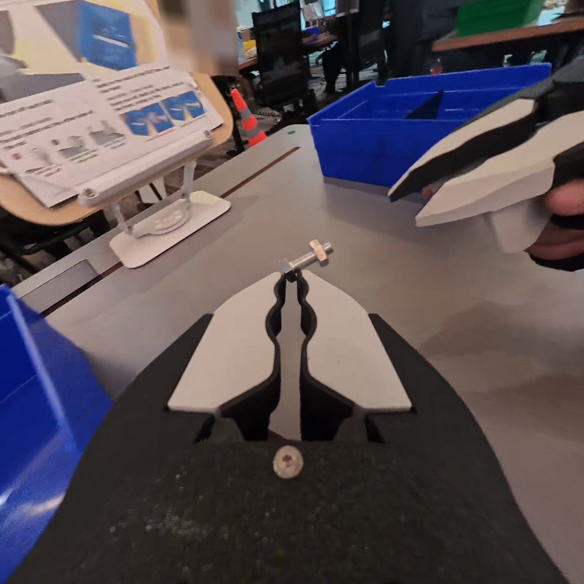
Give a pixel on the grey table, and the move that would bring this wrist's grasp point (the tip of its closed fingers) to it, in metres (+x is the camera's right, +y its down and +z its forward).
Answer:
(363, 284), offset (0.085, 0.001, 0.144)

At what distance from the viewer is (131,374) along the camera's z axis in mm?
274

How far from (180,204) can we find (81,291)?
25.5 cm

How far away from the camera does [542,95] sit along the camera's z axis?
0.471 ft

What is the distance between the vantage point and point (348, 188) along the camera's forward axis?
17.39 inches

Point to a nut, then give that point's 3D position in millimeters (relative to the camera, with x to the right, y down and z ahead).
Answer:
(321, 251), at (16, -22, 133)

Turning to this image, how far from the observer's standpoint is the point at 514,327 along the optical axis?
21.6 cm

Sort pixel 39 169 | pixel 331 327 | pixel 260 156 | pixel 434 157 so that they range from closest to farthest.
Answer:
1. pixel 331 327
2. pixel 434 157
3. pixel 39 169
4. pixel 260 156

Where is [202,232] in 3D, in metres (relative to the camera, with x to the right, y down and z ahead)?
(-0.165, -0.109, 0.450)

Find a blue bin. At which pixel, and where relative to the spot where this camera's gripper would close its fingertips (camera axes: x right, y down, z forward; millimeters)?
(395,139), offset (147, -207, 204)

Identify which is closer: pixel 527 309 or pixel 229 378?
pixel 229 378

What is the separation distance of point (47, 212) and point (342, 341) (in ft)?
1.312

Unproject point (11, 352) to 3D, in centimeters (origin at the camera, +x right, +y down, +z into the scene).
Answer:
(-31.4, 6.7, 27.5)

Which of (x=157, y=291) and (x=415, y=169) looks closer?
(x=415, y=169)

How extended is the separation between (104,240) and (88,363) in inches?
13.12

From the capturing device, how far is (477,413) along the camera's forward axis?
0.182 meters

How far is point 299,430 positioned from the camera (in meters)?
0.200

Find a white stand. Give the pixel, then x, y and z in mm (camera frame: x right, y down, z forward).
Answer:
(164, 227), at (-246, -124, 473)

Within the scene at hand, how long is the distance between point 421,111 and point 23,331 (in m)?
0.585

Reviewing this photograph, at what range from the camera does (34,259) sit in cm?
219.3

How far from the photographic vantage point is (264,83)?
2346 mm
